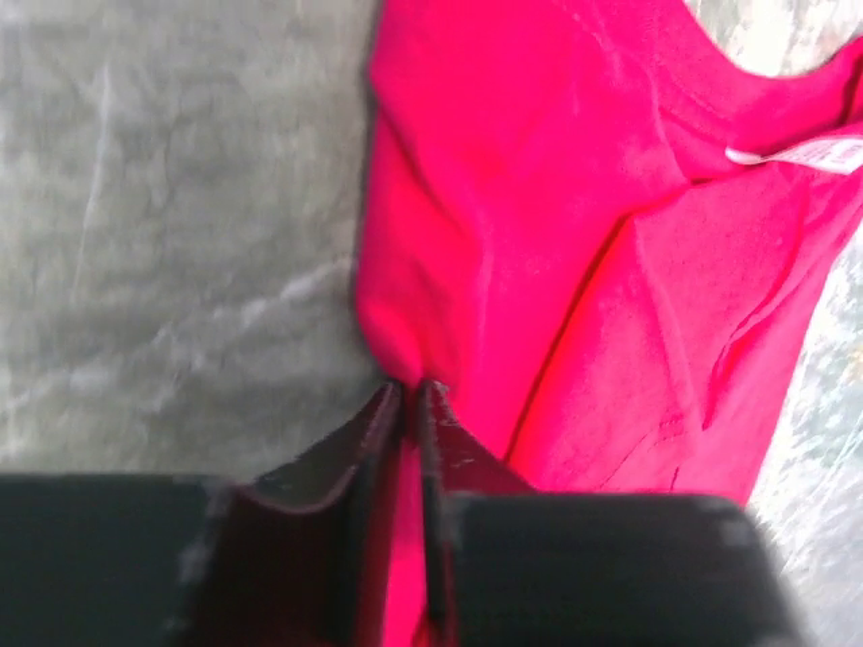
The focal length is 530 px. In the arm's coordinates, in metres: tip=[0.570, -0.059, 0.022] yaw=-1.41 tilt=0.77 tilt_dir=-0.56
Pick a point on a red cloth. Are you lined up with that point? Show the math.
Red cloth: at (607, 283)
Going straight down, the gripper lands at: (408, 389)
Error right in the picture ≈ 0.074 m
Error up in the picture ≈ 0.021 m
Picture right, in the arm's axes = (cos(yaw), sin(yaw)) = (cos(-1.41), sin(-1.41)) = (0.160, -0.987)
Picture up, in the arm's axes = (-sin(yaw), cos(yaw)) = (0.987, 0.160)
Move = error right * picture right + error up * picture up = 0.074 * (0.160, -0.987) + 0.021 * (0.987, 0.160) = (0.033, -0.070) m
Target = tip + move = (0.570, -0.059) + (0.033, -0.070) = (0.603, -0.129) m
Distance to move = sqrt(0.033^2 + (-0.070)^2) = 0.077 m
Lined up (within 0.02 m)? 0.077 >= 0.02, so no
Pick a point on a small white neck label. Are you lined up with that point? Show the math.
Small white neck label: at (840, 154)
Going straight down, the gripper lands at: (408, 389)
Error right in the picture ≈ 0.167 m
Error up in the picture ≈ 0.064 m
Picture right, in the arm's axes = (cos(yaw), sin(yaw)) = (cos(-1.41), sin(-1.41)) = (0.160, -0.987)
Picture up, in the arm's axes = (-sin(yaw), cos(yaw)) = (0.987, 0.160)
Move = error right * picture right + error up * picture up = 0.167 * (0.160, -0.987) + 0.064 * (0.987, 0.160) = (0.090, -0.155) m
Target = tip + move = (0.570, -0.059) + (0.090, -0.155) = (0.660, -0.214) m
Distance to move = sqrt(0.090^2 + (-0.155)^2) = 0.179 m
Lined up (within 0.02 m)? 0.179 >= 0.02, so no
